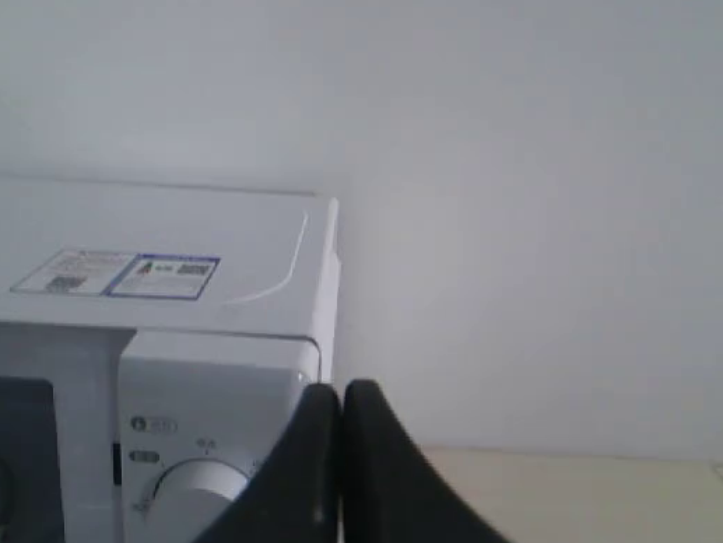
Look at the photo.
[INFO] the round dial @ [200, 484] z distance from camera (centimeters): 28.3
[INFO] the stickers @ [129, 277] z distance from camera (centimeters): 35.8
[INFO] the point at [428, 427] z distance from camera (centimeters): 65.6
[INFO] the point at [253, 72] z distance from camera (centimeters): 53.6
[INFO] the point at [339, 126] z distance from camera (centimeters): 55.2
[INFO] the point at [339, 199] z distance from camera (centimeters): 57.4
